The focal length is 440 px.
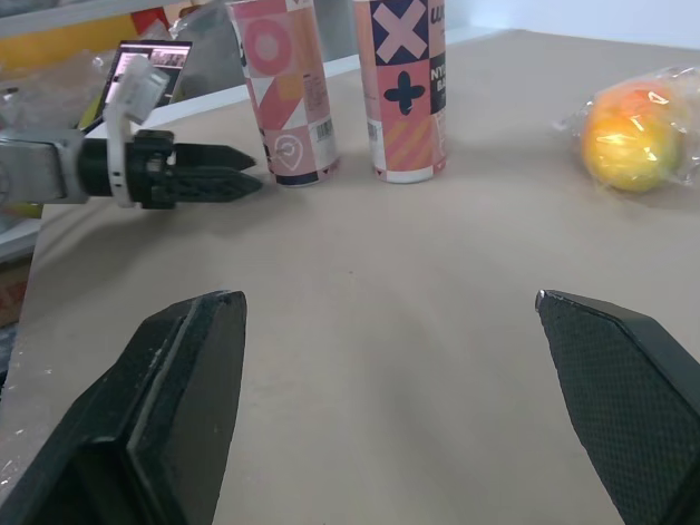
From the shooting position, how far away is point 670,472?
61mm

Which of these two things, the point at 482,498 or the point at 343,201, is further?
the point at 343,201

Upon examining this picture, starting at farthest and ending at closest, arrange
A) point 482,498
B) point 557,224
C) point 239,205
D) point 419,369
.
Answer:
1. point 239,205
2. point 557,224
3. point 419,369
4. point 482,498

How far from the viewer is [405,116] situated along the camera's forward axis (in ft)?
1.084

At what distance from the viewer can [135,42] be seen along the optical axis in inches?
34.76

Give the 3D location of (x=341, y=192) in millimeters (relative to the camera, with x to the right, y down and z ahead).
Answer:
(-7, -56, 351)

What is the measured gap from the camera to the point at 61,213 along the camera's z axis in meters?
0.399

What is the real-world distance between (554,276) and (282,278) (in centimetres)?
15.7

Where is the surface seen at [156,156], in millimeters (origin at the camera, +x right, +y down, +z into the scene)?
(-151, -83, 341)

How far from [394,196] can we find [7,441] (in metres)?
0.269

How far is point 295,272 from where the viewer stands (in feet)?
0.902

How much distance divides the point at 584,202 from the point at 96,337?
317 millimetres

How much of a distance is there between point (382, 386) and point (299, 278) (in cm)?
9.9

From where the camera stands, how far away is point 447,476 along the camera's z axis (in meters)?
0.156

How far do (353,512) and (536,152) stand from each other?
308 mm

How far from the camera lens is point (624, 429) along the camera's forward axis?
0.231 ft

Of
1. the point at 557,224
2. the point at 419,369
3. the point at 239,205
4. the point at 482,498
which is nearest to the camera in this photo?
the point at 482,498

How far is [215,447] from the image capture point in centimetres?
7.2

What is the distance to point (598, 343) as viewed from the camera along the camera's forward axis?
0.256ft

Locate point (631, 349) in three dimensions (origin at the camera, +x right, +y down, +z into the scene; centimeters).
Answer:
(4.5, 1.4, 6.9)

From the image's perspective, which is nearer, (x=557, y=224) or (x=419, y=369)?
(x=419, y=369)

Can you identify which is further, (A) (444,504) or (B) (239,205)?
(B) (239,205)

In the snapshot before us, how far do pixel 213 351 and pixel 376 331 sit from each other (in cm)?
15.5
